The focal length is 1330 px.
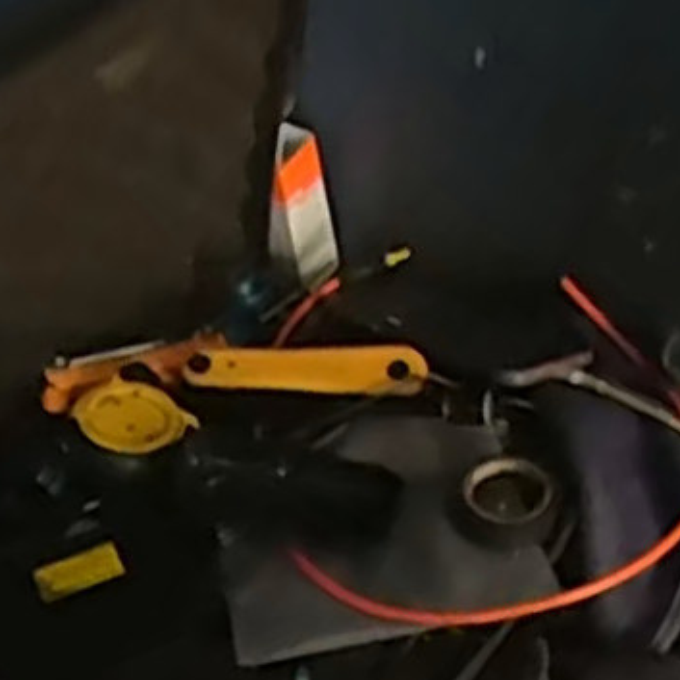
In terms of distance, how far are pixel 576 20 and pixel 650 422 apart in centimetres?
20.6

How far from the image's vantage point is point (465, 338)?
0.82 meters

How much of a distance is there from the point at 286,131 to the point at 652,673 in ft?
1.21

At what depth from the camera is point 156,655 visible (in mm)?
612

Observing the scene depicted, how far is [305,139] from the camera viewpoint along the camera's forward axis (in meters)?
0.80

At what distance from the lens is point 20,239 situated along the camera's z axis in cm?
64.9

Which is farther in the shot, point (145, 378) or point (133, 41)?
point (145, 378)

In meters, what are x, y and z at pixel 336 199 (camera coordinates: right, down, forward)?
(-0.002, -0.088, 0.836)

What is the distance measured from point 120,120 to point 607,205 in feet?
0.84

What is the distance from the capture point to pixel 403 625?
610 mm

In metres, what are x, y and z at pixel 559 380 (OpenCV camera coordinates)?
(0.118, 0.022, 0.711)

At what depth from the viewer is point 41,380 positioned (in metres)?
0.72

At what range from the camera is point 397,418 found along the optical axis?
711 mm

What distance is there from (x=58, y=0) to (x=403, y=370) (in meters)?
0.26

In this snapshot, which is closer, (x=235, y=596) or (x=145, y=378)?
(x=235, y=596)

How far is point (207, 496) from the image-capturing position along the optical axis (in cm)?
66.8

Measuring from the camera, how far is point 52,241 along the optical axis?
0.68 m

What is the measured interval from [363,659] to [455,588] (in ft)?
0.21

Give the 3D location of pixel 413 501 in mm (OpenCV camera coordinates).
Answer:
(36, 80, 659)

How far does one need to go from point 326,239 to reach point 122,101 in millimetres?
213
